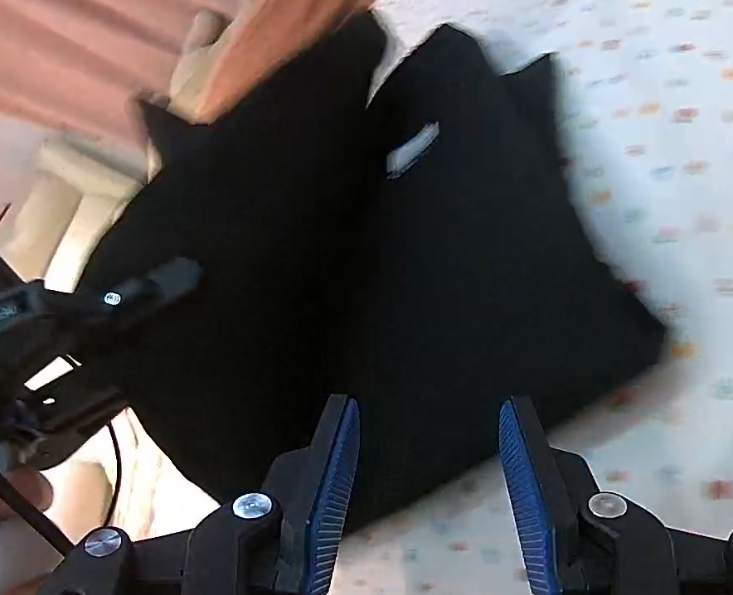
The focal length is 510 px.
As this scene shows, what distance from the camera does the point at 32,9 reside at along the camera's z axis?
4.261 feet

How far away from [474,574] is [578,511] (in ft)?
0.38

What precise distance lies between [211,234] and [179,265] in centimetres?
1.7

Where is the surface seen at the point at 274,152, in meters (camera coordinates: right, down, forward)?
(-0.038, -0.058, 0.203)

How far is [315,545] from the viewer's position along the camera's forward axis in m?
0.07

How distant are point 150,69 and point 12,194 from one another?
70.3cm

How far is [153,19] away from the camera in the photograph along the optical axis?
1433mm

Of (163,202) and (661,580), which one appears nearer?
(661,580)

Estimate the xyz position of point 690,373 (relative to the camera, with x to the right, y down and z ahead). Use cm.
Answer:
(9.4, 2.3, 13.1)

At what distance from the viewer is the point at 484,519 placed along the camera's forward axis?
0.575 ft

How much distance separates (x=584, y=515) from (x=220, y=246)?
0.16 metres

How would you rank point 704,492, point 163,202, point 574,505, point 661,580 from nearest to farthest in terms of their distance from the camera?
point 661,580 < point 574,505 < point 704,492 < point 163,202

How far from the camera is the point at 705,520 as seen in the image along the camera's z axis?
4.24 inches

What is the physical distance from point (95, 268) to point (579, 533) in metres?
0.17

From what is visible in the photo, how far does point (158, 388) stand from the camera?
180 mm

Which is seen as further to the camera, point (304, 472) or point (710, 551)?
point (304, 472)

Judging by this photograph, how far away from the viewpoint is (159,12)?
140.9 cm

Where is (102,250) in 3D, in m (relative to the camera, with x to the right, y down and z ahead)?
(-0.096, -0.016, 0.172)

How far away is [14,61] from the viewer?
1.42m

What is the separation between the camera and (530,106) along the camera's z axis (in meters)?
0.25

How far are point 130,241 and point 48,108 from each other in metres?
1.93

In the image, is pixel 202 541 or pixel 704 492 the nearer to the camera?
pixel 202 541

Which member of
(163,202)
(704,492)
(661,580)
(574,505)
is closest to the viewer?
(661,580)
